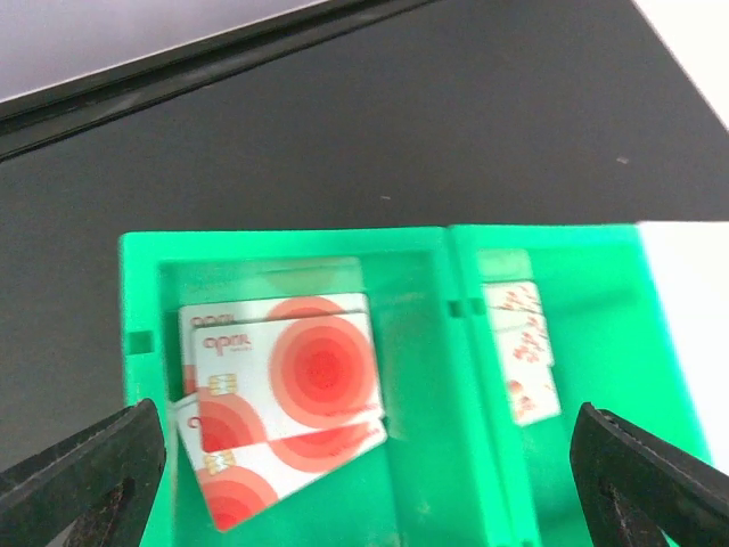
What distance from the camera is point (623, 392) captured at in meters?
0.240

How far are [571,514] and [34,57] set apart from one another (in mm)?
390

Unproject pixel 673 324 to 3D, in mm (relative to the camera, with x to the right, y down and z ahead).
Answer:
(157, 24, 225)

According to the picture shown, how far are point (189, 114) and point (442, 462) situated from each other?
221 millimetres

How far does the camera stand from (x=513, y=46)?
37.3 cm

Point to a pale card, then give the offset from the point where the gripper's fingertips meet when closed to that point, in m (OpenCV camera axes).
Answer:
(522, 353), offset (0.095, 0.014, 0.176)

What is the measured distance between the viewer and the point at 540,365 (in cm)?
27.4

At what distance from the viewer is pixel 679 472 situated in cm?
6.5

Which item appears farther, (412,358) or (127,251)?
(412,358)

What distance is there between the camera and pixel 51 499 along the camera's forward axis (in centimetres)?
6.3

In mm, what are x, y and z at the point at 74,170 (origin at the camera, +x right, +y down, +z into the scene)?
(-143, -52, 217)

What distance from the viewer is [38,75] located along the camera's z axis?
0.772 feet

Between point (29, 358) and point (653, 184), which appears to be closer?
point (29, 358)

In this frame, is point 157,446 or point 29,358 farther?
point 29,358

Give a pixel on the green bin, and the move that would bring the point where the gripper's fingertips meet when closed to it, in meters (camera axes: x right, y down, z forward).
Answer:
[456, 421], offset (0.034, 0.022, 0.074)

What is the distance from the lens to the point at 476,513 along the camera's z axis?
0.161 metres

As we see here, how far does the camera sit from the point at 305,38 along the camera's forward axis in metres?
0.297

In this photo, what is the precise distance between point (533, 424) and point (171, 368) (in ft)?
0.671

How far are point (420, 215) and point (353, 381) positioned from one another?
117mm
